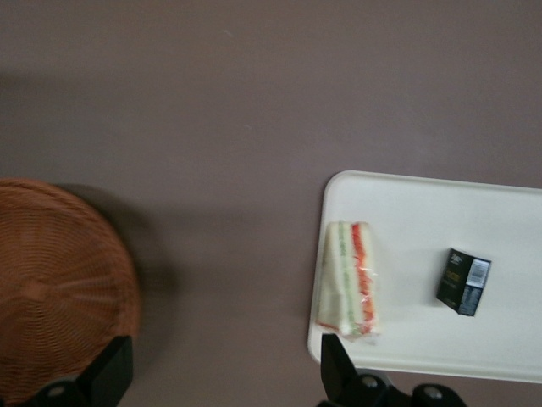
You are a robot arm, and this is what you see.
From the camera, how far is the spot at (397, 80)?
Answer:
That's 43.0 cm.
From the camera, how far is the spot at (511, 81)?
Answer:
That's 43.3 cm.
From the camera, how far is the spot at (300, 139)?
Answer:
That's 43.3 cm.
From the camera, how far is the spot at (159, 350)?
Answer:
That's 44.8 cm.
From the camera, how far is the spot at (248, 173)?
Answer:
That's 43.5 cm.
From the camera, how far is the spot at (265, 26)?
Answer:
That's 42.2 cm.
